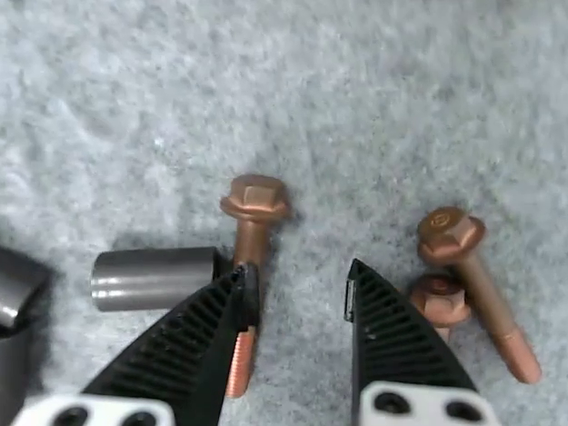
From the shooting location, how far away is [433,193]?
0.436ft

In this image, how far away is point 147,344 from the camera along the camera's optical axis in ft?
0.303

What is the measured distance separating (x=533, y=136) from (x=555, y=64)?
2.2 centimetres

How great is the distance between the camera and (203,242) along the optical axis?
0.428 feet

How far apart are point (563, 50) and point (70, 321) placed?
17.6cm

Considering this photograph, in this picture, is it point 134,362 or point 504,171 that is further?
point 504,171

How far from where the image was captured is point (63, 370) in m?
0.137

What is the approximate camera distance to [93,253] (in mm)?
128

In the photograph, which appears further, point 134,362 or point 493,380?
point 493,380

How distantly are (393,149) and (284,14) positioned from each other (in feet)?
0.168

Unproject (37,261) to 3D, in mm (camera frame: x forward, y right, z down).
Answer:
(127, -77, 15)

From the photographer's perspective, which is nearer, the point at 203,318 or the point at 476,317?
the point at 203,318

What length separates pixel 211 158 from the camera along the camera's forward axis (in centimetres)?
12.4

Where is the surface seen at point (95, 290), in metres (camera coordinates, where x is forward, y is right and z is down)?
(0.123, -0.057, 0.023)

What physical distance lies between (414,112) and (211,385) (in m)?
0.095

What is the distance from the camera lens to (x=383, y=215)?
0.437 ft

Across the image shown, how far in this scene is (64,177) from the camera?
0.398 ft
